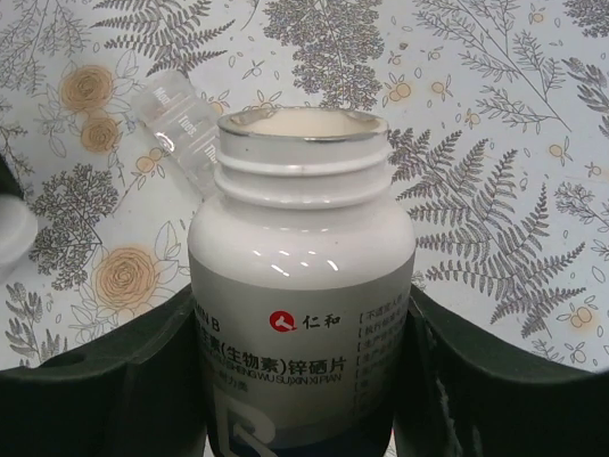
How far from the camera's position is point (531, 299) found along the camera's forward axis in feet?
0.86

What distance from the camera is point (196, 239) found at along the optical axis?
9.0 cm

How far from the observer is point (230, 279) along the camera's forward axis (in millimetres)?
83

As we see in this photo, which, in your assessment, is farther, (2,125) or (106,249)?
(2,125)

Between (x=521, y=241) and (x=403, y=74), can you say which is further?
(x=403, y=74)

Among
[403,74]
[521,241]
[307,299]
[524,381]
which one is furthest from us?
[403,74]

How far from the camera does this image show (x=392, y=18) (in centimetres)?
32.6

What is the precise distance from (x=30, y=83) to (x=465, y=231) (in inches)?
12.80

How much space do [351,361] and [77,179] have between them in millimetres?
275

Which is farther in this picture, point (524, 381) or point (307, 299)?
point (307, 299)

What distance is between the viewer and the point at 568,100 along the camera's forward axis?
0.30 meters

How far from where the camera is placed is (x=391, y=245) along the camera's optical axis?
0.09m

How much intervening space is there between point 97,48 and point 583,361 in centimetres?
38.7

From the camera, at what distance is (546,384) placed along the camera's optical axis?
0.150 feet

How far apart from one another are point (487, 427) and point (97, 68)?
35.1 cm

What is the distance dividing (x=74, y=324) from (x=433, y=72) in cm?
28.9

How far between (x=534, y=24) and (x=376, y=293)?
323 millimetres

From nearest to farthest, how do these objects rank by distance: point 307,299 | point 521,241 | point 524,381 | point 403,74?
1. point 524,381
2. point 307,299
3. point 521,241
4. point 403,74

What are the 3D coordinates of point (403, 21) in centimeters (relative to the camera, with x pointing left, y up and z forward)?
(-7.3, 15.3, 32.5)

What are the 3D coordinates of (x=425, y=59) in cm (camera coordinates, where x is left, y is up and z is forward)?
(-8.6, 12.0, 31.5)

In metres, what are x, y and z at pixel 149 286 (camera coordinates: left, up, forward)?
(0.096, -0.036, 0.278)

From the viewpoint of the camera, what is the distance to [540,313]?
0.26 metres

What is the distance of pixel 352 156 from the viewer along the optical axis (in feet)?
0.26
